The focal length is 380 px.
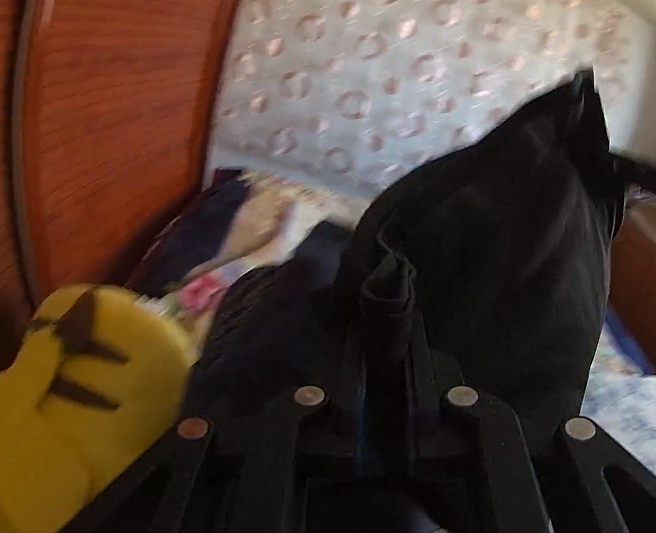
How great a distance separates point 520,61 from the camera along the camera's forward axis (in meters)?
1.57

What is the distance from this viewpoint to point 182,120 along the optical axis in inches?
34.25

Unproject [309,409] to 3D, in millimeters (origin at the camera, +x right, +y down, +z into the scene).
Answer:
(-5, 31, 77)

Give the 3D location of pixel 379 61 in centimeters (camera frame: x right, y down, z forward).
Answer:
(23.0, -101.6, 168.0)

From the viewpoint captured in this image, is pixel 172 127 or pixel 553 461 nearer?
pixel 553 461

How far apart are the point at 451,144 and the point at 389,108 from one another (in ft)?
1.27

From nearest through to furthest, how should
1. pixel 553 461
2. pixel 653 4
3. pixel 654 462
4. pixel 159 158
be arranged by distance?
pixel 553 461, pixel 654 462, pixel 159 158, pixel 653 4

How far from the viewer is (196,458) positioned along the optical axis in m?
0.06

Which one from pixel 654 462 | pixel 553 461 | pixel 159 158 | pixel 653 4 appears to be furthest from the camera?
pixel 653 4

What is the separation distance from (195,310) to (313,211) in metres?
0.64

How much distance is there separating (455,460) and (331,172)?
202.0 centimetres

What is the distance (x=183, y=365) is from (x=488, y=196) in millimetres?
357

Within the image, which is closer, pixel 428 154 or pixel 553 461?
pixel 553 461

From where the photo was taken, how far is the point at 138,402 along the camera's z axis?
33.3 centimetres

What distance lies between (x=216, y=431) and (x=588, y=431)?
78 mm

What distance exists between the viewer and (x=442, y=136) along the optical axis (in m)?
1.85

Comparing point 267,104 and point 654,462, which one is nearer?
point 654,462

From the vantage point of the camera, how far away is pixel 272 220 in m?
1.04

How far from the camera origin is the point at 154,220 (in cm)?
88.5

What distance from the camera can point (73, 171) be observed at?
1.659 ft

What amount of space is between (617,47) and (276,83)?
1.95 m

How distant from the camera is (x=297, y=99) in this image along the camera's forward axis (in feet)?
5.99

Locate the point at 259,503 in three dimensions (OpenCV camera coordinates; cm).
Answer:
(-1.3, 4.0, 5.4)
